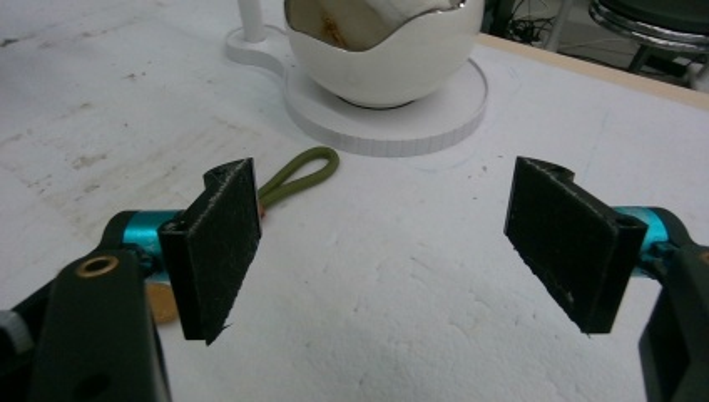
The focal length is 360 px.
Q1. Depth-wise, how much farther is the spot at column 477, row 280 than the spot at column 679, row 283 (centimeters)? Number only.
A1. 12.2

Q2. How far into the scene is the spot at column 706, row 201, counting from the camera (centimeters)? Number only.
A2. 22.6

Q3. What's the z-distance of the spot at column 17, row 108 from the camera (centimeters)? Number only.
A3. 29.4

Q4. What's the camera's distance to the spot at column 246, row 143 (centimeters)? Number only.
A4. 26.2

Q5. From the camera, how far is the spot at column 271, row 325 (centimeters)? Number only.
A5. 17.1

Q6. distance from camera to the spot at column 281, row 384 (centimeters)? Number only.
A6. 15.4

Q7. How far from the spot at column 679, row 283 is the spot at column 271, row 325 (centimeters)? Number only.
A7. 15.1

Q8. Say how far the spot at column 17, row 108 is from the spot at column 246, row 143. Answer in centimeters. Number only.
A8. 20.2

